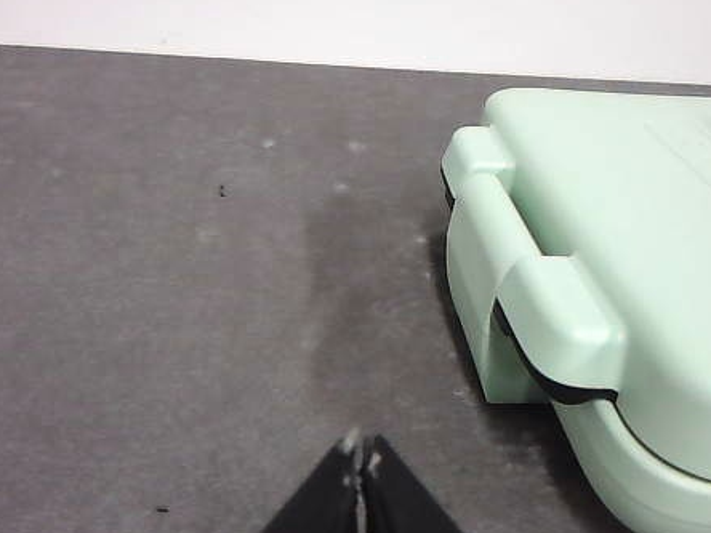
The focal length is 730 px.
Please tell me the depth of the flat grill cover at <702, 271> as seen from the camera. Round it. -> 24 cm
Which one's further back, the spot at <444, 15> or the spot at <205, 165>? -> the spot at <444, 15>
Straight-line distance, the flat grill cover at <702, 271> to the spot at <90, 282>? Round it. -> 27 cm
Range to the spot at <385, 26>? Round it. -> 70 cm
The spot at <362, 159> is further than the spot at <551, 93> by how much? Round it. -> 13 cm
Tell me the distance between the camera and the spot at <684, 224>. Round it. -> 27 cm
